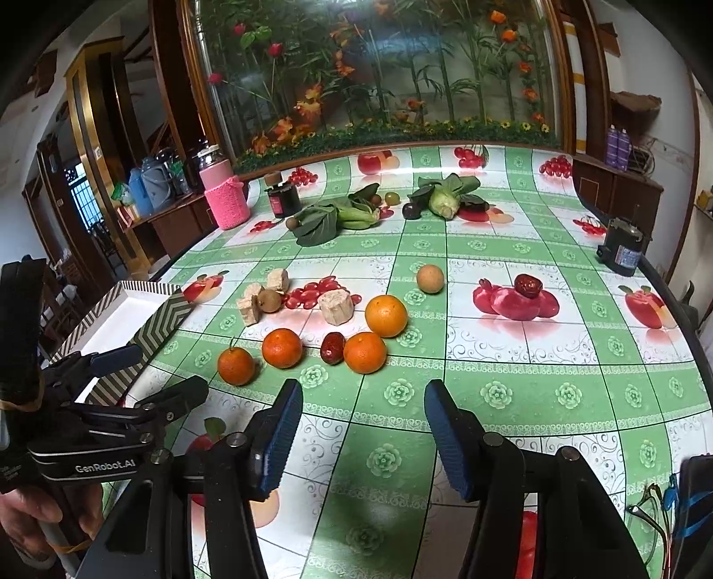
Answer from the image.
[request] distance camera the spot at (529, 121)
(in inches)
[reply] 33.8 inches.
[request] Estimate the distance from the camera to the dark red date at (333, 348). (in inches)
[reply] 8.1 inches.
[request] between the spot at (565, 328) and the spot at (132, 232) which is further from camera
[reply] The spot at (132, 232).
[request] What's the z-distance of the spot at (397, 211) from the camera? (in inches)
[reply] 16.3 inches.
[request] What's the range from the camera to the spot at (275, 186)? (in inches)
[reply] 18.5 inches.
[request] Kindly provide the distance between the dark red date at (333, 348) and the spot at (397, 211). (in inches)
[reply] 11.6 inches.
